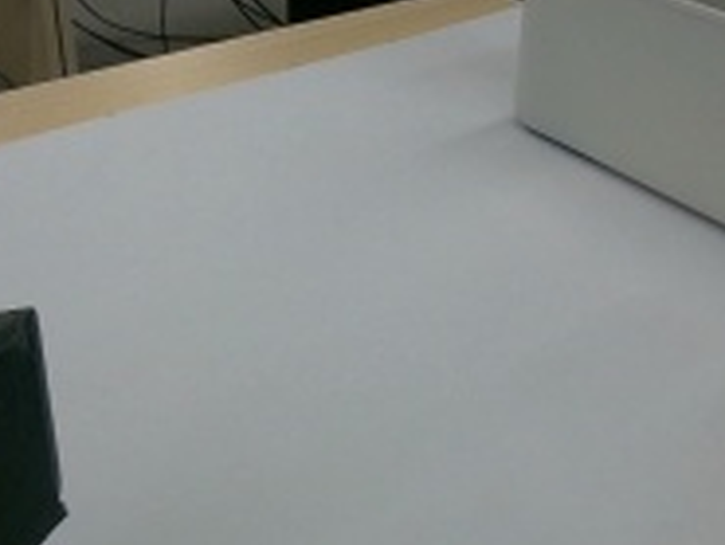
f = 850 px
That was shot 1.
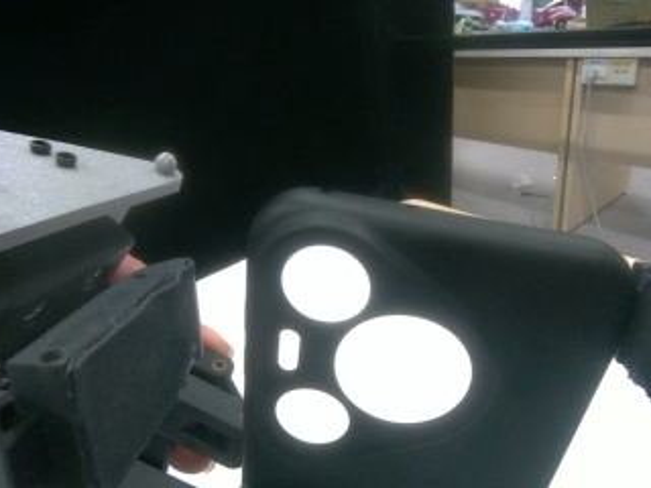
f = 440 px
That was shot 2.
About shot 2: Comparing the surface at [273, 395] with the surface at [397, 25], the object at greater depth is the surface at [397, 25].
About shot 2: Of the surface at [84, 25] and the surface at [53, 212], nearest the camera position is the surface at [53, 212].
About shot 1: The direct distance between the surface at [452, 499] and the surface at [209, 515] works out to 7.2 cm.
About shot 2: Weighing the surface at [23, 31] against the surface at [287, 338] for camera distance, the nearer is the surface at [287, 338].
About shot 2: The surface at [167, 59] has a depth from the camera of 108.1 cm.
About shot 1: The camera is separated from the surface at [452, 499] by 25.8 cm.
